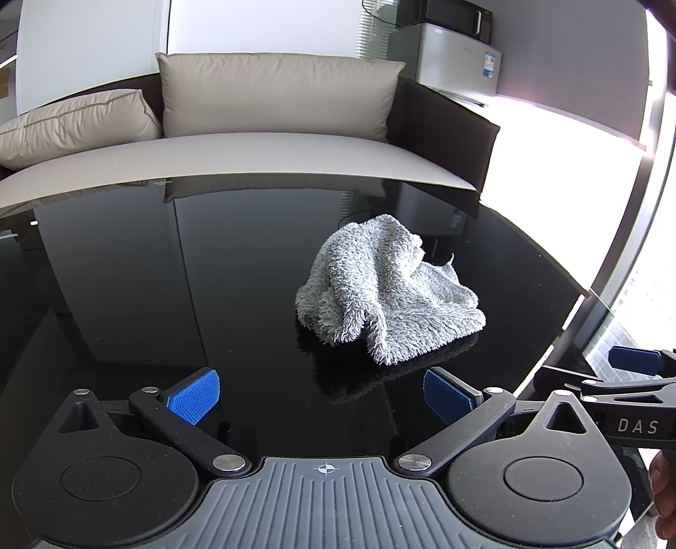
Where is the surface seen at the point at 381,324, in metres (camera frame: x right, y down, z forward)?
(0.035, 0.018, 0.199)

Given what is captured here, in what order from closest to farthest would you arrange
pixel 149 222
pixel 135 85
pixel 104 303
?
pixel 104 303
pixel 149 222
pixel 135 85

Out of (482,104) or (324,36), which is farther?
(482,104)

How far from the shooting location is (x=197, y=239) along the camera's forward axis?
0.317 metres

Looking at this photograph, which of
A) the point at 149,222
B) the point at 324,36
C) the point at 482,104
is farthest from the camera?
the point at 482,104

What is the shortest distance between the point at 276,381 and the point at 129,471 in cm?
13.5

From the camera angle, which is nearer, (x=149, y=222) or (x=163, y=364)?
(x=163, y=364)

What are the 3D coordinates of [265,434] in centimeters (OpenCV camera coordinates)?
(-3.2, 7.4, 15.6)

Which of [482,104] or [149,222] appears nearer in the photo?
[149,222]

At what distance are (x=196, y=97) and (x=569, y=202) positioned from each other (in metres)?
1.545

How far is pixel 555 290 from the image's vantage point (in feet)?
1.007

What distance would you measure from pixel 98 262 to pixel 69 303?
68 millimetres

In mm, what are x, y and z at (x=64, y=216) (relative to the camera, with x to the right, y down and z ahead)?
(-420, -128, 367)

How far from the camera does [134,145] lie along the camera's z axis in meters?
0.854

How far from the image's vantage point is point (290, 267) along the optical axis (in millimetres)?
285

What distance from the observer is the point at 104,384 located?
164mm

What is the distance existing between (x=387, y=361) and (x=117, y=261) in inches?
10.97

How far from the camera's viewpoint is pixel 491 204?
522 millimetres

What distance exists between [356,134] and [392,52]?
30.46 inches

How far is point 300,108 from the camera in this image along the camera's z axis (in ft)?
3.378

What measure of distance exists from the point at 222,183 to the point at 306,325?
34.9cm

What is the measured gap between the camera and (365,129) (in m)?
1.128

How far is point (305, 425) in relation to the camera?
0.163m
